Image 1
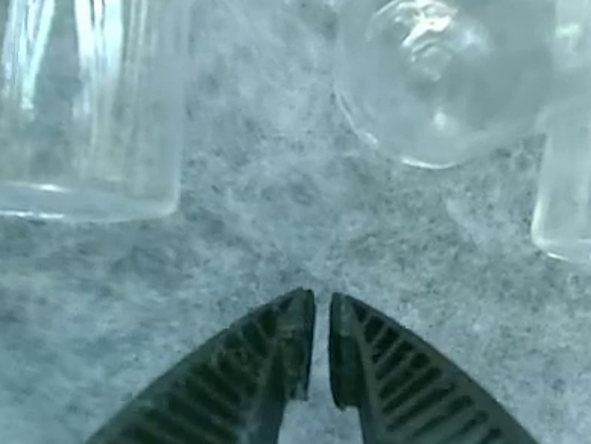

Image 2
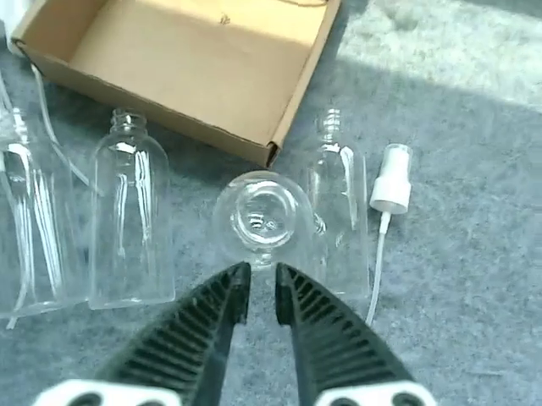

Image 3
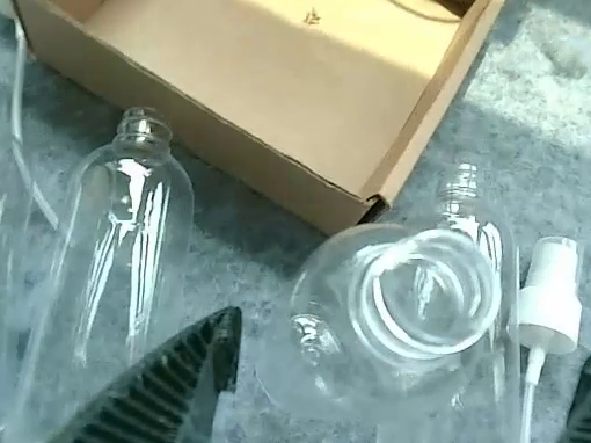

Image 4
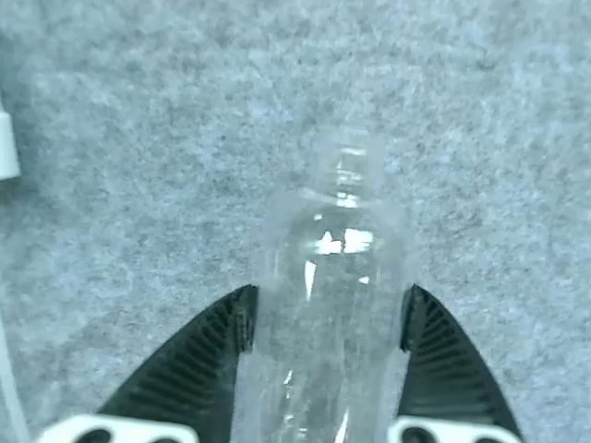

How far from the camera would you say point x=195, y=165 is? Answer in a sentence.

Point x=195, y=165 has a depth from the camera of 135 mm.

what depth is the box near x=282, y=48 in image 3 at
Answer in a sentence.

The depth at the box near x=282, y=48 in image 3 is 236 mm.

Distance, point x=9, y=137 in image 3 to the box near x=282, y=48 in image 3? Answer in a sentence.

The segment joining point x=9, y=137 in image 3 and the box near x=282, y=48 in image 3 has a length of 119 mm.

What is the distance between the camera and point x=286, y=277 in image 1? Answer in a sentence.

Point x=286, y=277 in image 1 lies at roughly 137 mm from the camera.

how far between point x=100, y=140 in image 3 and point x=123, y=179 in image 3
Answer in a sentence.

The Euclidean distance from point x=100, y=140 in image 3 to point x=123, y=179 in image 3 measures 19 mm.

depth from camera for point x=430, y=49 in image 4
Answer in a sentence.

The depth at point x=430, y=49 in image 4 is 128 mm.

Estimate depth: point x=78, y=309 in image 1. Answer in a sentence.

As far as I can tell, point x=78, y=309 in image 1 is 136 mm from the camera.

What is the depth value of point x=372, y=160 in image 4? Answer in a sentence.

The z-distance from the camera to point x=372, y=160 in image 4 is 137 mm.

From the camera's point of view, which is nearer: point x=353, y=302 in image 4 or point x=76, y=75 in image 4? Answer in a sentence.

Of point x=353, y=302 in image 4 and point x=76, y=75 in image 4, nearest the camera position is point x=76, y=75 in image 4.

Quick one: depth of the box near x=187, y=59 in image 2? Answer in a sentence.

The box near x=187, y=59 in image 2 sits 256 mm from the camera.

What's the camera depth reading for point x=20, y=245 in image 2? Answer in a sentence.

The depth at point x=20, y=245 in image 2 is 217 mm.

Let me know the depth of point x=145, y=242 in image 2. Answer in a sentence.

The picture puts point x=145, y=242 in image 2 at a depth of 225 mm.

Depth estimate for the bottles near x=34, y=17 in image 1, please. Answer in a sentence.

The range from the camera to the bottles near x=34, y=17 in image 1 is 138 mm.

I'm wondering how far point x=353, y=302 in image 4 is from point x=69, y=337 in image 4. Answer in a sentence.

A straight line from point x=69, y=337 in image 4 to point x=353, y=302 in image 4 would be 103 mm long.

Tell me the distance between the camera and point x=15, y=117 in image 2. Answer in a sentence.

The depth of point x=15, y=117 in image 2 is 233 mm.

